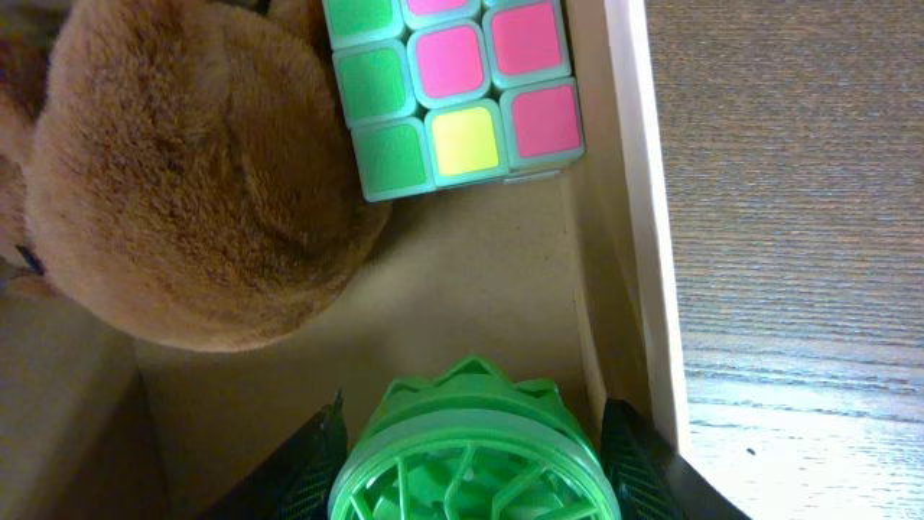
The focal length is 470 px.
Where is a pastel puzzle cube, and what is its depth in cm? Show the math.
Location: (370, 65)
Edges: (367, 46), (382, 121)
Apparent size = √((382 − 367)² + (121 − 46)²) = 76 px
Actual size ≈ 1.9 cm
Depth = focal length × actual size ÷ apparent size = 470 × 1.9 ÷ 76 = 11.8 cm
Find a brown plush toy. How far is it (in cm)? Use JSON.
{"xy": [204, 226], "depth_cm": 9.8}
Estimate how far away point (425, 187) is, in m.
0.118
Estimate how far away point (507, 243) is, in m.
0.175
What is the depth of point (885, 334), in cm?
16.7
